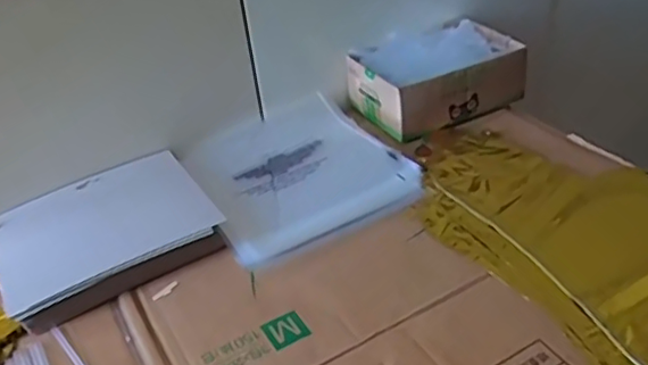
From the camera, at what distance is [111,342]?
1.846 ft

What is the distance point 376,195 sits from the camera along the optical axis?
684 mm

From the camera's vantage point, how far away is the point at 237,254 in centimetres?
63.3

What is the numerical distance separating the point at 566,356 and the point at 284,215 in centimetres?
29.8

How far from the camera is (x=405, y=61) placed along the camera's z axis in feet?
2.69

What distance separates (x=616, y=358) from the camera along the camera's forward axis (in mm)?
502

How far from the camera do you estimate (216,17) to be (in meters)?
0.75

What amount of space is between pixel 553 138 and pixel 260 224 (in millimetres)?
360

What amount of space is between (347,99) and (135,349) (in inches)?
17.21

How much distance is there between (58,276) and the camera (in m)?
0.60

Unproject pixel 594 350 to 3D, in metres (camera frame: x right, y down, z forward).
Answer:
(0.210, 0.131, 0.511)

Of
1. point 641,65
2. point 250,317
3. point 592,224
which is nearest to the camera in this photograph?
point 250,317

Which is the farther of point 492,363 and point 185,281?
point 185,281

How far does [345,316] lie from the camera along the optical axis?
559 millimetres

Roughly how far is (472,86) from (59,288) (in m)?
0.50

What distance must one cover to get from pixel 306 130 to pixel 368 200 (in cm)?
17.2

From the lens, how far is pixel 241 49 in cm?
77.2

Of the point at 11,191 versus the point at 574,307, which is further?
the point at 11,191

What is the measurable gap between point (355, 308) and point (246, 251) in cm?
13.0

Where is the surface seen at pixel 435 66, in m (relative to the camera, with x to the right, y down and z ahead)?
(0.139, -0.144, 0.810)

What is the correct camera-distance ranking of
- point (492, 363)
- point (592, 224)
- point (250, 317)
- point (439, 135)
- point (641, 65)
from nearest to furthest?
1. point (492, 363)
2. point (250, 317)
3. point (592, 224)
4. point (439, 135)
5. point (641, 65)

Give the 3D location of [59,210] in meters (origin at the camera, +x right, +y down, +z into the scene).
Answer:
(-0.279, 0.030, 0.676)
